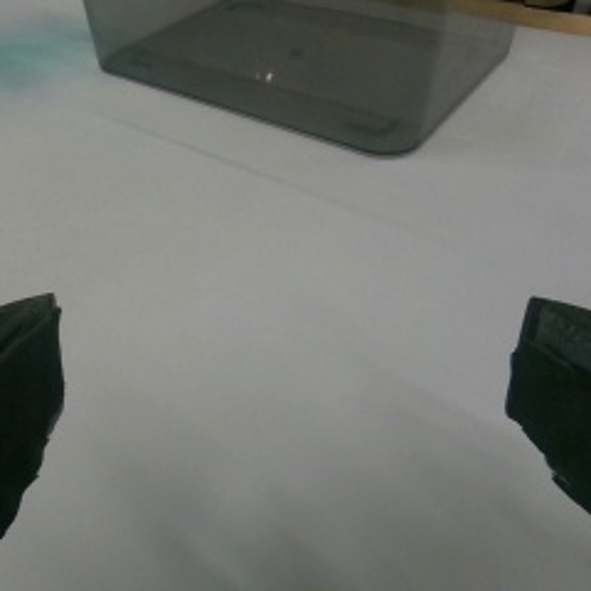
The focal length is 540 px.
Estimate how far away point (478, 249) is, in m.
0.21
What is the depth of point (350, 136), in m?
0.26
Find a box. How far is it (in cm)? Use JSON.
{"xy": [301, 57], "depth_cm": 25.1}
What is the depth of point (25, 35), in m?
0.41
